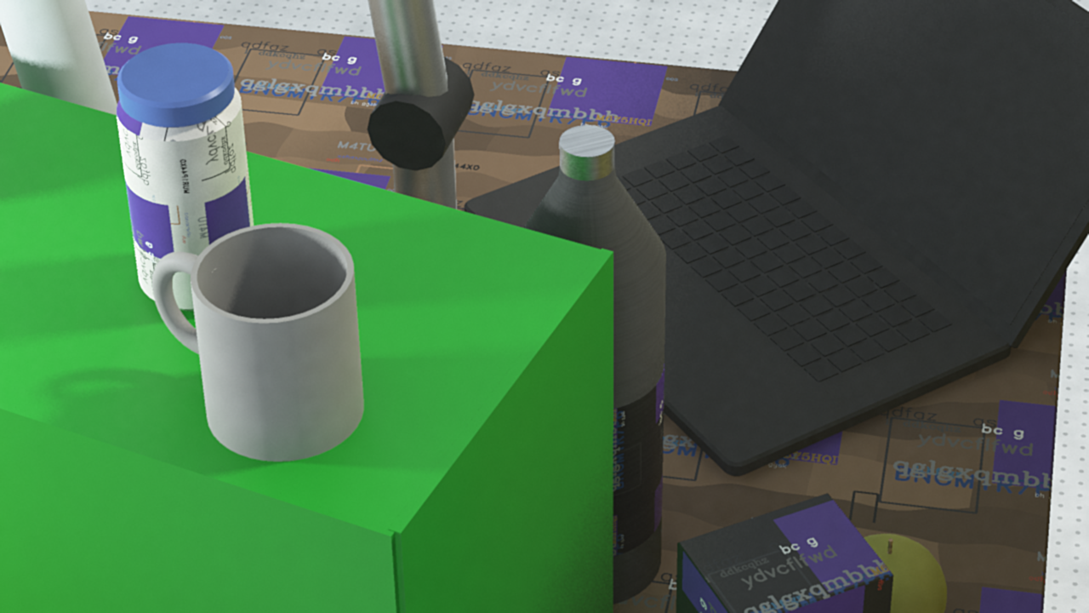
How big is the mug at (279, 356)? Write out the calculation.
True size ≈ 11.5 cm
Edges: (236, 231), (313, 456)
Size in pixels = sqrt((313 - 236)^2 + (456 - 231)^2) = 238 px
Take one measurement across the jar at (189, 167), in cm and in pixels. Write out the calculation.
True size ≈ 6.1 cm
Edges: (125, 176), (246, 160)
Size in pixels = sqrt((246 - 125)^2 + (176 - 160)^2) = 122 px
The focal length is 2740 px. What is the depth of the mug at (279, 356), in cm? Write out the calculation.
Distance = focal length * true size / size in pixels = 2740 * 11.5 / 238 = 132.4 cm
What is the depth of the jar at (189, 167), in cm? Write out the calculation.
Distance = focal length * true size / size in pixels = 2740 * 6.1 / 122 = 137.0 cm
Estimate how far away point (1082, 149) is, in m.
1.802
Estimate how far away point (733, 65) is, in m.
3.239
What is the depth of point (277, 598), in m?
1.345
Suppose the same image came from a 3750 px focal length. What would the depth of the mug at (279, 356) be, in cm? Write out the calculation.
Distance = focal length * true size / size in pixels = 3750 * 11.5 / 238 = 181.2 cm
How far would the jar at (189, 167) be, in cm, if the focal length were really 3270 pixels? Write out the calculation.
Distance = focal length * true size / size in pixels = 3270 * 6.1 / 122 = 163.5 cm
